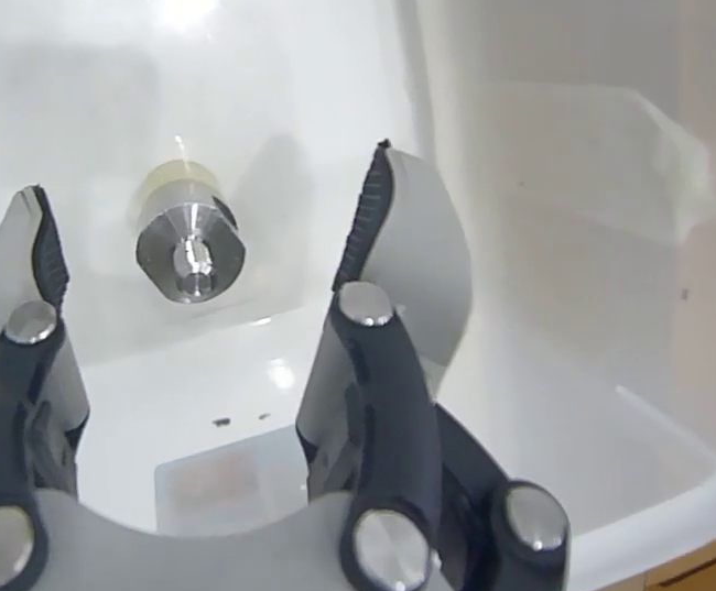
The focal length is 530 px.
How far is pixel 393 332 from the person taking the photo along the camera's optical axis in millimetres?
92

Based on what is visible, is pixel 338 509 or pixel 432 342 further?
pixel 432 342

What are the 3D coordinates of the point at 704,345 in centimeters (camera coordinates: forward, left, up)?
(11.6, -6.3, -0.8)

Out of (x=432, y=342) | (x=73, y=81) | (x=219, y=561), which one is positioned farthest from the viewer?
(x=73, y=81)

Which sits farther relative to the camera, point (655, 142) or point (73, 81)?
point (73, 81)

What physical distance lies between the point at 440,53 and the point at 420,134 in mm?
27

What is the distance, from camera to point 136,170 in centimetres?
14.4

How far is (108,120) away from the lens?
0.441ft

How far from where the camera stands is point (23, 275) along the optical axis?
88 mm

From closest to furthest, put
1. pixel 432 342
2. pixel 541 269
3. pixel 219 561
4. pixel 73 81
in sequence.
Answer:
pixel 219 561 < pixel 432 342 < pixel 73 81 < pixel 541 269

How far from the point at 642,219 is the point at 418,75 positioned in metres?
0.076

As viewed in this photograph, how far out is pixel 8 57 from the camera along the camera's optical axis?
117 mm

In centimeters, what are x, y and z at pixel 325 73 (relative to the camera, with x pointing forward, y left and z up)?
(15.2, 0.9, 6.6)

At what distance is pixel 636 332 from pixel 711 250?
0.098 feet

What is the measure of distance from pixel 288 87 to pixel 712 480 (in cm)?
13.1

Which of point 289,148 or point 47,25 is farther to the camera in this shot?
point 289,148

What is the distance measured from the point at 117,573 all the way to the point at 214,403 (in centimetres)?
13.4

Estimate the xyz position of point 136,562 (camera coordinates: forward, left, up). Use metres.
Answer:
(0.059, 0.024, -0.030)

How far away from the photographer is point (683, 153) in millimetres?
102

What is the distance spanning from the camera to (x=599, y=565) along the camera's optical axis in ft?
0.387

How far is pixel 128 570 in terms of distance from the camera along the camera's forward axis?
5.8cm

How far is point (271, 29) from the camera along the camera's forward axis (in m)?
0.140

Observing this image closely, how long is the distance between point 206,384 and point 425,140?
11.0 cm
